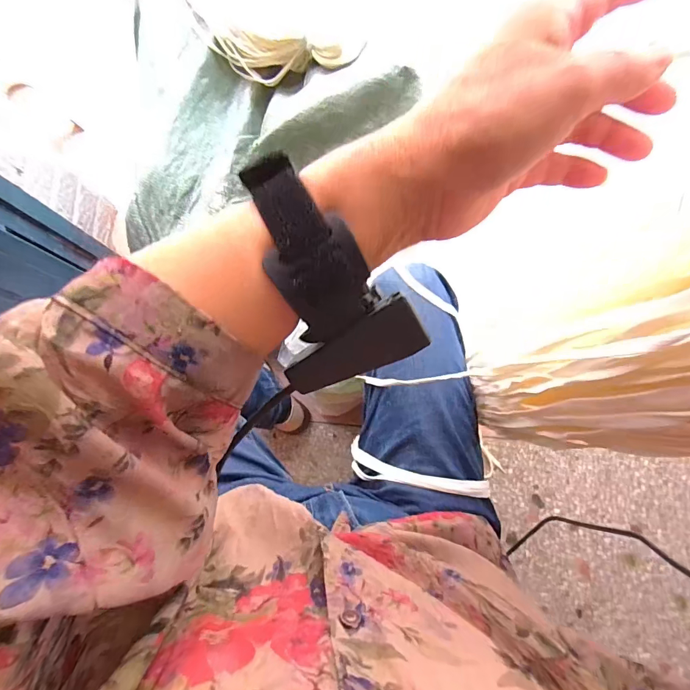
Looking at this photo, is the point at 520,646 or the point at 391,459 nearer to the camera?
the point at 520,646

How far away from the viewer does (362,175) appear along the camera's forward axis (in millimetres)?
148

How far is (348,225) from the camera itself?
154 mm

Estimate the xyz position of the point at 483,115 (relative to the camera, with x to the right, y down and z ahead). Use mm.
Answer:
(47, -79, 137)

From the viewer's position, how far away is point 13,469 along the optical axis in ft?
0.446

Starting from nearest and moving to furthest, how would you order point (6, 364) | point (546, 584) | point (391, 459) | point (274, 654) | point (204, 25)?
point (6, 364)
point (274, 654)
point (391, 459)
point (204, 25)
point (546, 584)

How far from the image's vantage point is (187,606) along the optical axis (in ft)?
0.743

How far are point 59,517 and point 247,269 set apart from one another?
0.113m

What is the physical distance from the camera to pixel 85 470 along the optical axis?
0.143 meters

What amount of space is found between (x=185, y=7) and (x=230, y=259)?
2.719ft

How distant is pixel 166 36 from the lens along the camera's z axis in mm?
715

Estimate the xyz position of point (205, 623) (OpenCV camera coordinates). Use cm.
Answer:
(-7.2, 14.4, 20.7)

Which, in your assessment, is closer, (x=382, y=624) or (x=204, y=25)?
(x=382, y=624)

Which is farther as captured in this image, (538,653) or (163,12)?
(163,12)

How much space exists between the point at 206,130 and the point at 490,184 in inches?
30.07

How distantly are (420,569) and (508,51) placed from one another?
29.5cm

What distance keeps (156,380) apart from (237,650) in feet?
0.456

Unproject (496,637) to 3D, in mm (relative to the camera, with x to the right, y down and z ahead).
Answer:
(90, 175, 239)

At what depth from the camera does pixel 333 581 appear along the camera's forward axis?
0.249m

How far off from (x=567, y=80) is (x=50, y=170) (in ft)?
3.223

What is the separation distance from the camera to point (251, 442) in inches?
20.35

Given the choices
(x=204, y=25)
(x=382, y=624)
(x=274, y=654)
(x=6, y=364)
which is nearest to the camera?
(x=6, y=364)

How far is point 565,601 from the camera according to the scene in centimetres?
82.9
